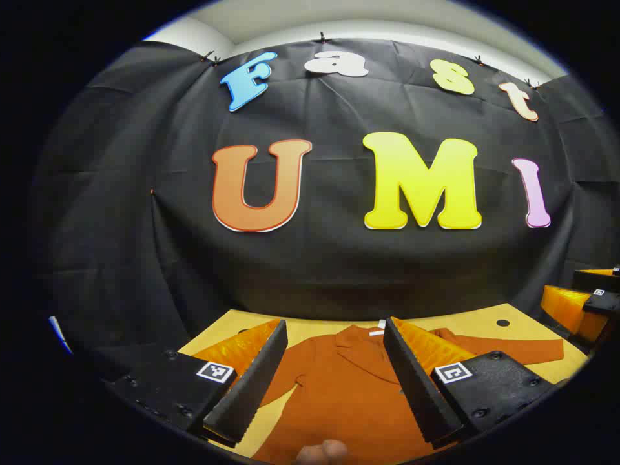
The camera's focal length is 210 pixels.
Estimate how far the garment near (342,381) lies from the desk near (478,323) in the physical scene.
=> 46.2 cm
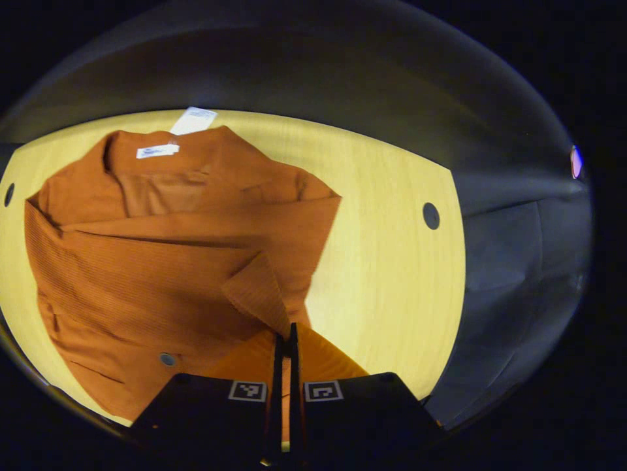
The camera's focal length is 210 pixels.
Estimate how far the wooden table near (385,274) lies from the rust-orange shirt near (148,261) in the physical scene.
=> 30.3 cm
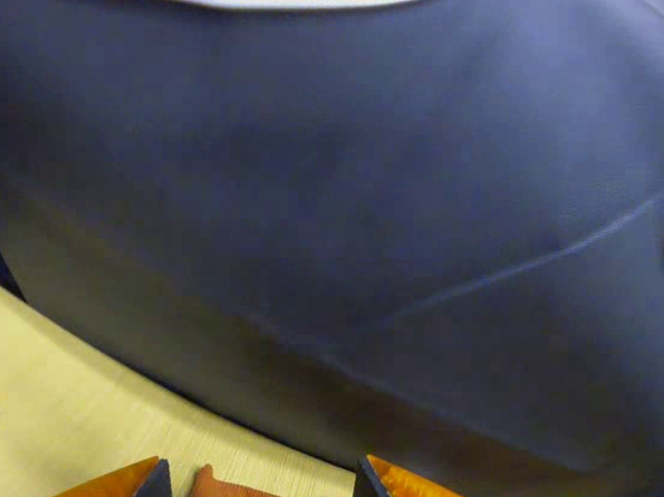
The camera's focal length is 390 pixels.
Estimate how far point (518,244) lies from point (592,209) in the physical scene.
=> 4.1 cm
